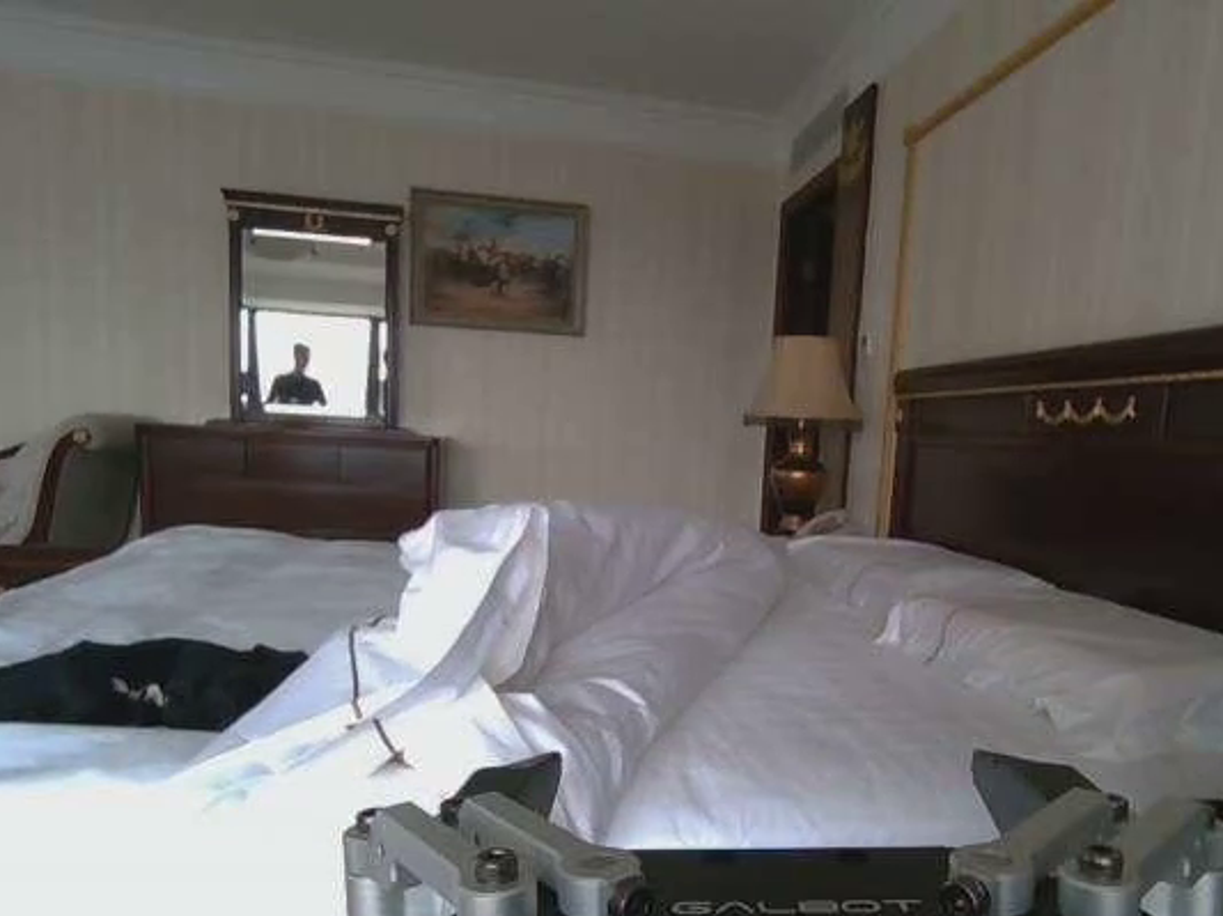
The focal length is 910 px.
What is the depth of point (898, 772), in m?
1.075
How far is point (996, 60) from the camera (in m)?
2.447
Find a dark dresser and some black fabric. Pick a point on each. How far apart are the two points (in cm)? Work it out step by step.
Dark dresser: at (326, 483), depth ≈ 373.5 cm
Black fabric: at (161, 682), depth ≈ 103.3 cm
Gap in the image plane ≈ 109.1 cm
Depth gap = 373.5 − 103.3 = 270.2 cm
Total distance = √(gap in the image plane² + depth gap²) = √(109.1² + 270.2²) = 291.4 cm
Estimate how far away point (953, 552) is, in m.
2.394
